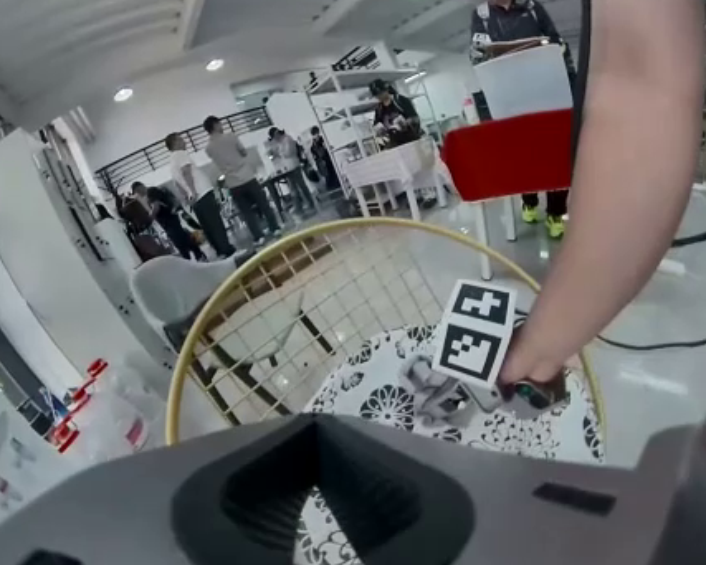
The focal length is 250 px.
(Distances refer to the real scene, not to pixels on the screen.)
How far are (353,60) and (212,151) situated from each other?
3278mm

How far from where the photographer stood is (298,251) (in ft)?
8.50

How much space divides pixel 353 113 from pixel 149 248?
3010 millimetres

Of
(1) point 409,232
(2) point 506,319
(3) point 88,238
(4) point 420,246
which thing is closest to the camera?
(2) point 506,319

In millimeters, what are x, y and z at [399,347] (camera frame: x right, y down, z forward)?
(78, 108, 408)

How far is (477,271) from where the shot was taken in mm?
1427

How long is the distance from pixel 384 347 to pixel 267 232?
106.02 inches

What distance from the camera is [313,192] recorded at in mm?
4158

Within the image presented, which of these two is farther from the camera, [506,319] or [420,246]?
[420,246]

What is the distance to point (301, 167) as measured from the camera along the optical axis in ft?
12.87

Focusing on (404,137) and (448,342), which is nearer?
(448,342)

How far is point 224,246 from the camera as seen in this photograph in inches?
102.18

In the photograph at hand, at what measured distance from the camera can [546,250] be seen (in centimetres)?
134.3

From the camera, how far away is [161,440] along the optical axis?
0.87m

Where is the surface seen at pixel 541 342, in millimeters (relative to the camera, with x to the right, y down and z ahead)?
(177, 54, 207)

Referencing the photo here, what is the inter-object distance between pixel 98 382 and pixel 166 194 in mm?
2535

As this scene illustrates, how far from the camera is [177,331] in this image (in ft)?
1.93

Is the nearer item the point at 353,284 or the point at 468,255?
the point at 468,255

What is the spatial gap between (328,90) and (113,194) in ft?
9.55

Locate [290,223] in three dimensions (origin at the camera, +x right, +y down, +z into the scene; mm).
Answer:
(-837, -803, 3270)

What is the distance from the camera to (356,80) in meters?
2.86

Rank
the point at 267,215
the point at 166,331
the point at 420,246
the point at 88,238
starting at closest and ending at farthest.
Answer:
1. the point at 166,331
2. the point at 88,238
3. the point at 420,246
4. the point at 267,215

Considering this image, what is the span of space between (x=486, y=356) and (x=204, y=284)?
3.370ft
